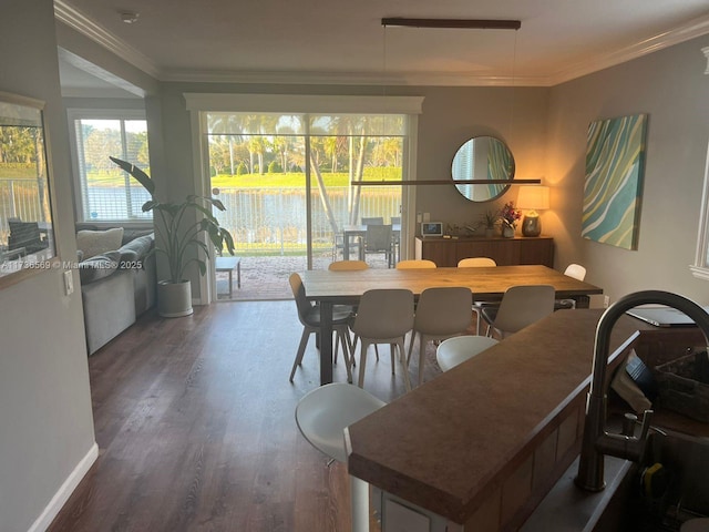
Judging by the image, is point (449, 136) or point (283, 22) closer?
point (283, 22)

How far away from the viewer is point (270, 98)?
18.0 feet

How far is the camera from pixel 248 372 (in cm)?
386

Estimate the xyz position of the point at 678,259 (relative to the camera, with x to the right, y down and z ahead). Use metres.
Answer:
(2.53, -0.05, 3.80)

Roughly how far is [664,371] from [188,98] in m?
5.25

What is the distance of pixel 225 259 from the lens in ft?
20.0

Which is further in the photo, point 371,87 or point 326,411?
point 371,87

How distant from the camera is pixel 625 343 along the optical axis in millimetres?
1398

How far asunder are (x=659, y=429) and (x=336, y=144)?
506cm

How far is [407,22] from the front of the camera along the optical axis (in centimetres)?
352

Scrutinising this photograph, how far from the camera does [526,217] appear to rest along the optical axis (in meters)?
5.83

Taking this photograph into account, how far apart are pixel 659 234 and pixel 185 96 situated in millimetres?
4828

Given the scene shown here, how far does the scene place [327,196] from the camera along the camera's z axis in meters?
5.94

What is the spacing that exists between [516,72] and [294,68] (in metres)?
2.45

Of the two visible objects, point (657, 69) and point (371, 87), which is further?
point (371, 87)

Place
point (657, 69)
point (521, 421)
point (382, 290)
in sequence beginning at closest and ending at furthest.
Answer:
point (521, 421), point (382, 290), point (657, 69)

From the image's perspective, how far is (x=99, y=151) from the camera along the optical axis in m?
6.84

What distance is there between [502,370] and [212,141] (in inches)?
205

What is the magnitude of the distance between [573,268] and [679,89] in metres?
1.57

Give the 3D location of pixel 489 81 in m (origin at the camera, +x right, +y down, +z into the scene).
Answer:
(1.55, -2.12, 5.61)

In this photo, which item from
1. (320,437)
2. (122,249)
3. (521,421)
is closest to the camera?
(521,421)

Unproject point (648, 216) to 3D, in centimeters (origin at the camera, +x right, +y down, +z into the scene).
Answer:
(248, -42, 411)

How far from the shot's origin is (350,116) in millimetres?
5707
